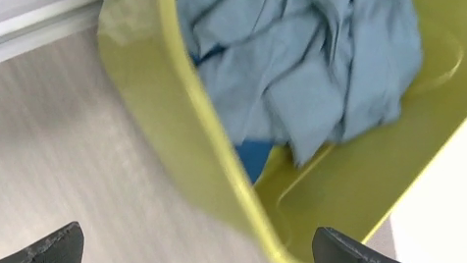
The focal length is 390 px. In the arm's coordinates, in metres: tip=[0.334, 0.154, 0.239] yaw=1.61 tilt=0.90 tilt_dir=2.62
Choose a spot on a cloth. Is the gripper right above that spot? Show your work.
Cloth: at (319, 61)
Where the gripper would land: (59, 172)
Offset right in the image ≈ 0.230 m
Offset up in the image ≈ 0.102 m
Image right, in the arm's axes = (cos(yaw), sin(yaw)) = (cos(1.61), sin(1.61)) = (-0.039, 0.999)
Image up, in the arm's axes = (-sin(yaw), cos(yaw)) = (-0.999, -0.039)
Move = offset right · image right + offset up · image up = 0.230 · (-0.039, 0.999) + 0.102 · (-0.999, -0.039) = (-0.111, 0.226) m
Target = tip + move = (0.334, 0.154) + (-0.111, 0.226) = (0.223, 0.380) m
Distance to move = √((-0.111)² + 0.226²) = 0.252 m
Lined up (within 0.02 m)? 0.252 ≥ 0.02, so no
